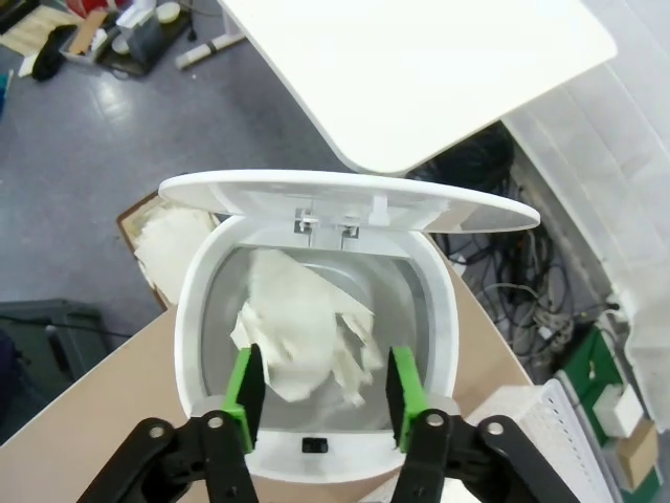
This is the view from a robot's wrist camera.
camera range to the white side table @ 419,73:
37 cm
direct distance the white side table @ 419,73–the white bin @ 200,315:
34 cm
camera-to-white bin @ 200,315 distance:
17 cm
camera range to the point at 503,250:
130 cm
the point at 594,243 distance to camera:
126 cm
